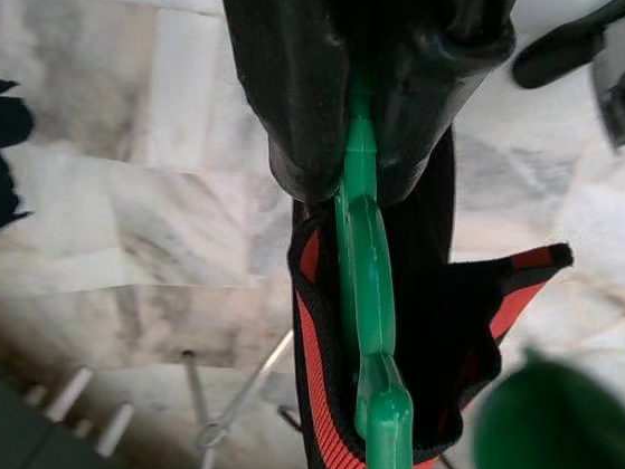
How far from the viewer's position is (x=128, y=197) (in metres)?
0.938

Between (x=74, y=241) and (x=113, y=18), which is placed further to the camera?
(x=74, y=241)

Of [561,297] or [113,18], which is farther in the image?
[561,297]

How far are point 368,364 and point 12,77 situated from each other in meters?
1.003

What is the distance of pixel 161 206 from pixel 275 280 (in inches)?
11.55

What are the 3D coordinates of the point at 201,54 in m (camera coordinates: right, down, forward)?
(-0.185, -0.302, 0.746)

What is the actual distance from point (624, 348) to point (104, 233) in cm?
117.7

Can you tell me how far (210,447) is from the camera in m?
0.862

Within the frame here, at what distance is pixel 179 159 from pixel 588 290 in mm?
855

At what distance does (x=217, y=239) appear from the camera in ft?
3.162

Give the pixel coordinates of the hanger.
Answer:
(362, 287)

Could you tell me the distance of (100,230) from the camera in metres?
1.003

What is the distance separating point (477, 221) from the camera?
0.832 metres

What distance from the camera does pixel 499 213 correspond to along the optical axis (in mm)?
817

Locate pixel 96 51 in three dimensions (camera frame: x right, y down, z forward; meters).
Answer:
(-0.376, -0.319, 0.775)

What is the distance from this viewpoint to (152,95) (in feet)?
2.639

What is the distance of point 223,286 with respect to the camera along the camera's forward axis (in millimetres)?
1039

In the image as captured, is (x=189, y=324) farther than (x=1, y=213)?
Yes
